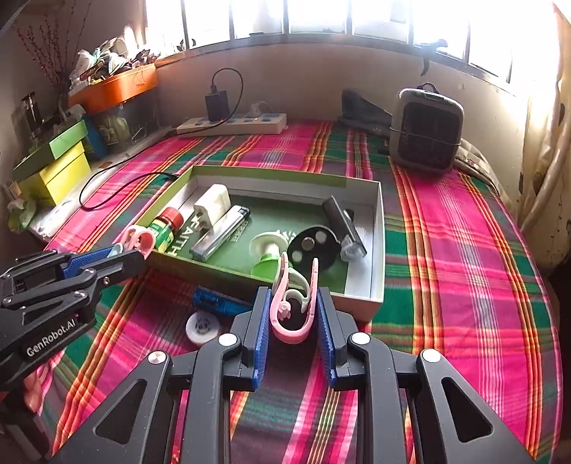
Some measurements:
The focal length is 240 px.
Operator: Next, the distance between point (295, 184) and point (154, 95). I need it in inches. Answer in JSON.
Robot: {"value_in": 22.9}
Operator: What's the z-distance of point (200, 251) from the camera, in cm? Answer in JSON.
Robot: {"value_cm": 21.3}
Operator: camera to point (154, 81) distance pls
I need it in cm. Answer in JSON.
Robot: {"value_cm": 48.5}
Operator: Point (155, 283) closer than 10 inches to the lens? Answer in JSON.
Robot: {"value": true}
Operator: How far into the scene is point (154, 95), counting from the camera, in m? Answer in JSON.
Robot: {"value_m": 0.520}
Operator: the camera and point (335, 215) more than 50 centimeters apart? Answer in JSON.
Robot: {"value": false}
